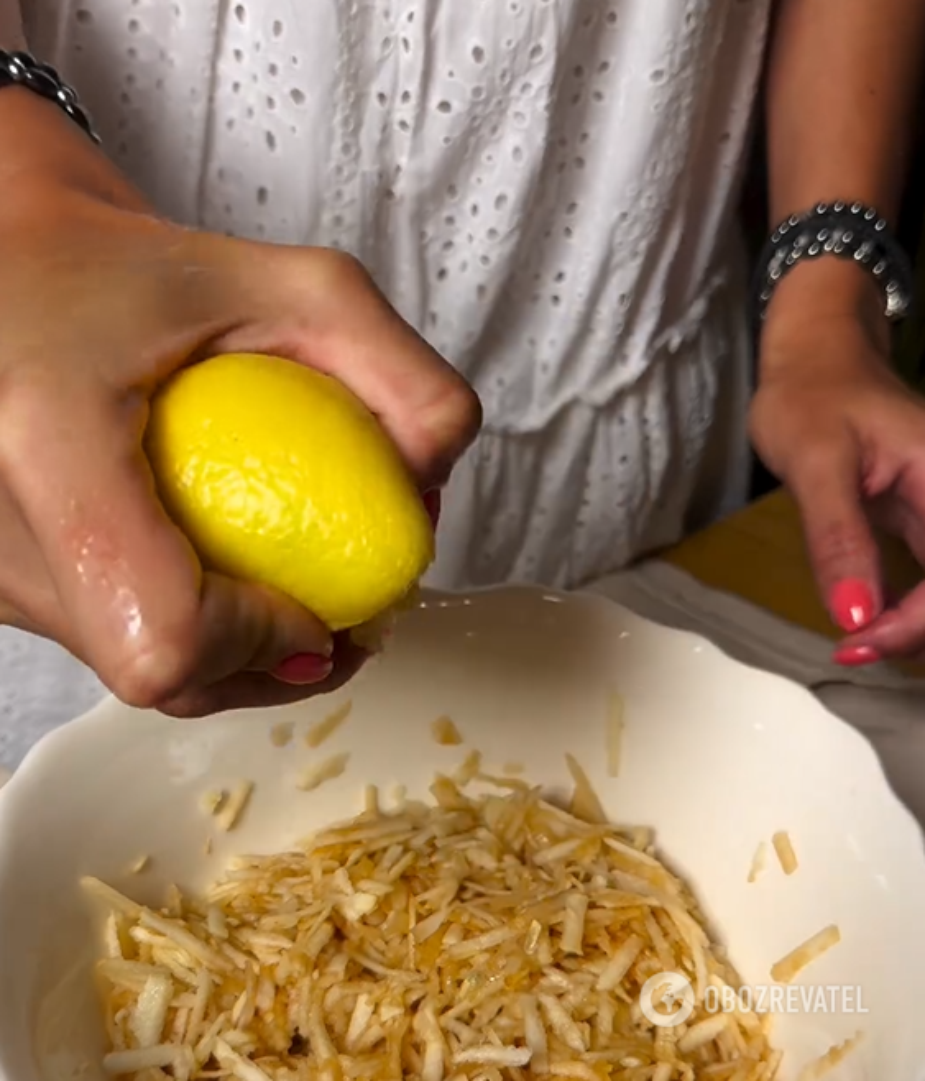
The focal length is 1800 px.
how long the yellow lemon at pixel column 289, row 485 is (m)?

0.083 m

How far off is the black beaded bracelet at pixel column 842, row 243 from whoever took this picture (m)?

0.716 m

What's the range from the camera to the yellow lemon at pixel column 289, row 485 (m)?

0.468 m

